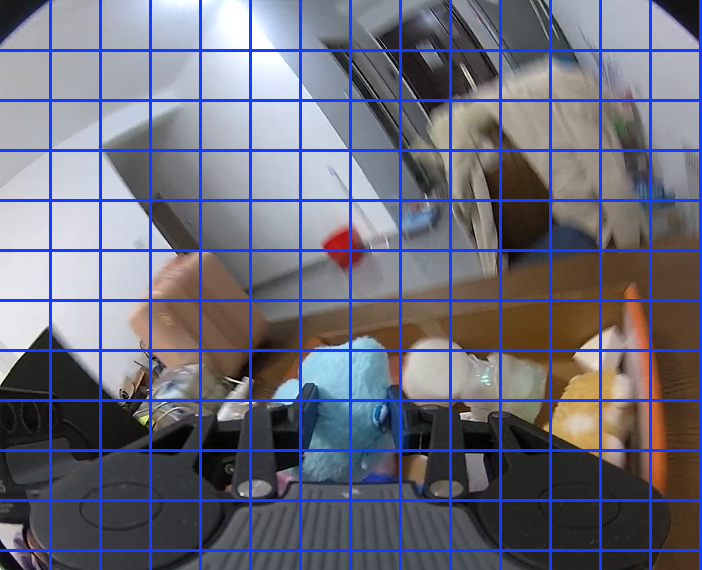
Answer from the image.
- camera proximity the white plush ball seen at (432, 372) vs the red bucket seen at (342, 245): the white plush ball
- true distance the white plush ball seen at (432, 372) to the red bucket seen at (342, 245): 270cm
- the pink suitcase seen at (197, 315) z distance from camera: 53cm
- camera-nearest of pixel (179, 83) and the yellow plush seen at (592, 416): the yellow plush seen at (592, 416)
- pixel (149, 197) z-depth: 380cm
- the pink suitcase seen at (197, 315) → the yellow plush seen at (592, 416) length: 56cm
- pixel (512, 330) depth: 25cm
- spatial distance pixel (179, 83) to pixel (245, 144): 114cm
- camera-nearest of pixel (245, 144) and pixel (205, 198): pixel (245, 144)
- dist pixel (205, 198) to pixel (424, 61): 326cm
